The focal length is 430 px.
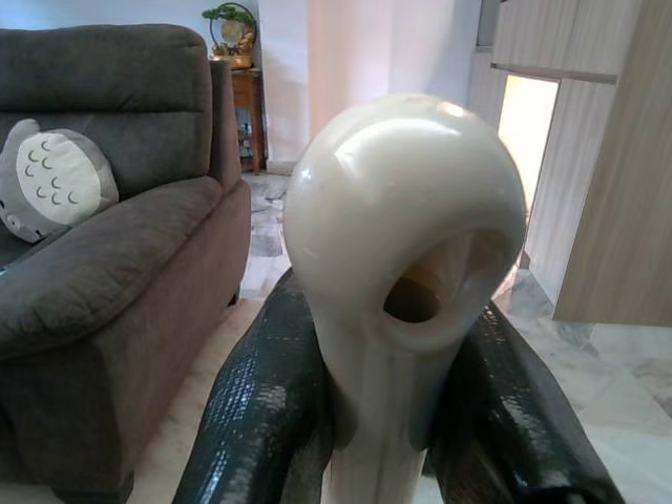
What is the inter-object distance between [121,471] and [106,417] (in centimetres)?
13.3

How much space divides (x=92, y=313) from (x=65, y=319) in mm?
41

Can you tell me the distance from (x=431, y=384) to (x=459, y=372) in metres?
0.010

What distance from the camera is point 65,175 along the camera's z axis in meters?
0.971

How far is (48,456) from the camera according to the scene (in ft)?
2.718

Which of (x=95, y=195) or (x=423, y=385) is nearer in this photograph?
(x=423, y=385)

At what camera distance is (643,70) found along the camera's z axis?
113.5 cm

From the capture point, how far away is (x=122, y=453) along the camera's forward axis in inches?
32.62

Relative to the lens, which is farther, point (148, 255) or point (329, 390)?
point (148, 255)

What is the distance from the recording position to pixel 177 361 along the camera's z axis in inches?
38.09

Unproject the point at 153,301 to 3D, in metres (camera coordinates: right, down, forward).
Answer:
(-0.372, 0.101, 0.846)

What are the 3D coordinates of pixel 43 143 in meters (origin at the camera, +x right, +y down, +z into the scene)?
(-0.691, -0.249, 0.985)

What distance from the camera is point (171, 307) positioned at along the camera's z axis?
0.902 m

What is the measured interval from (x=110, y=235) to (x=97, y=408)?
0.327 metres

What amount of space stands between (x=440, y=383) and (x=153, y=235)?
88.9 centimetres

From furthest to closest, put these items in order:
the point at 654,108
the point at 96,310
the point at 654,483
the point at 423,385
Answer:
the point at 654,108, the point at 654,483, the point at 96,310, the point at 423,385

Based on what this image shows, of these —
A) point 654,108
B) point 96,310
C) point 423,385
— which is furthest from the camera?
point 654,108

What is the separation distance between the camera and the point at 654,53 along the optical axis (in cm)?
111.2

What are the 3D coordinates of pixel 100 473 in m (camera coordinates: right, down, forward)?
(-0.476, 0.438, 0.837)

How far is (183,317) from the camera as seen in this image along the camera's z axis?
95.7cm

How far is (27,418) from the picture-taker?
805 millimetres

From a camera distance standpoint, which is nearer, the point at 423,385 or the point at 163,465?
the point at 423,385

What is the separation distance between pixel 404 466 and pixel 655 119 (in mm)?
1447
